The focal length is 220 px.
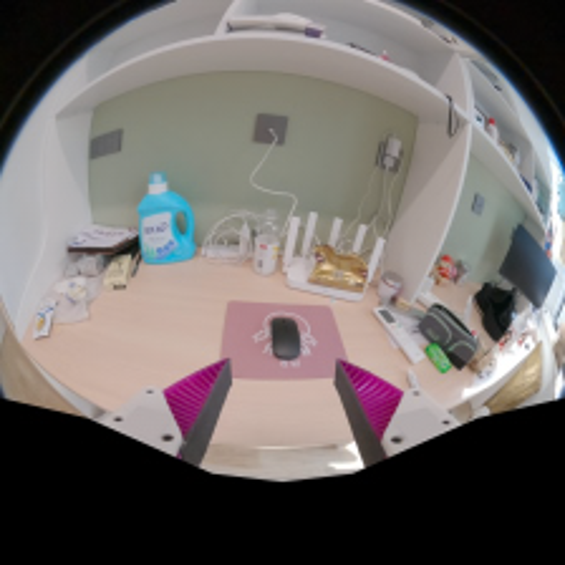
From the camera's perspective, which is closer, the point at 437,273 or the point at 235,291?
the point at 235,291

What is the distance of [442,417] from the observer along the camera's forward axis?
63mm

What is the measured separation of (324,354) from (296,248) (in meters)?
0.410

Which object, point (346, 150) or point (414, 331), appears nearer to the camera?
point (414, 331)

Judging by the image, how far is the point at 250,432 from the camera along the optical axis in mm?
289

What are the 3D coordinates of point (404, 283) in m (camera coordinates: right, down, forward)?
(0.379, 0.006, 0.614)

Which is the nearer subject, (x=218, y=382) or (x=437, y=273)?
(x=218, y=382)

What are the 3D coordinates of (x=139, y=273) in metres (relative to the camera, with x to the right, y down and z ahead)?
(-0.425, -0.024, 0.557)

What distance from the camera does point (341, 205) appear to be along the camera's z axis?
66.9cm

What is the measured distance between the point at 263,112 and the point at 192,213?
365 mm

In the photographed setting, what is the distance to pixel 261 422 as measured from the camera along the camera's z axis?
0.307m

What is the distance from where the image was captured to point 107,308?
423 mm

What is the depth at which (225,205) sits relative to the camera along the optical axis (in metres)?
0.651

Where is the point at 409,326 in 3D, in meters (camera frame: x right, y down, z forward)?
(0.358, 0.126, 0.540)

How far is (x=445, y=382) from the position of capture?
391 mm

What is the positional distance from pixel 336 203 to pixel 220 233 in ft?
1.281

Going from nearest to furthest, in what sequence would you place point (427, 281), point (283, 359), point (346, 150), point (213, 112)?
point (283, 359)
point (213, 112)
point (346, 150)
point (427, 281)

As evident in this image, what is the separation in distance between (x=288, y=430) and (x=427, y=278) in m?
0.637

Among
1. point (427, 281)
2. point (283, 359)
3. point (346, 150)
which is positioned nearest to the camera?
point (283, 359)

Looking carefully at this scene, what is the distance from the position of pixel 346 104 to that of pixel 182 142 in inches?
19.79

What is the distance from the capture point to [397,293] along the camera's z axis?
0.601 meters

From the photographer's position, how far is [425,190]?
1.682 ft

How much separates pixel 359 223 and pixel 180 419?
2.451ft
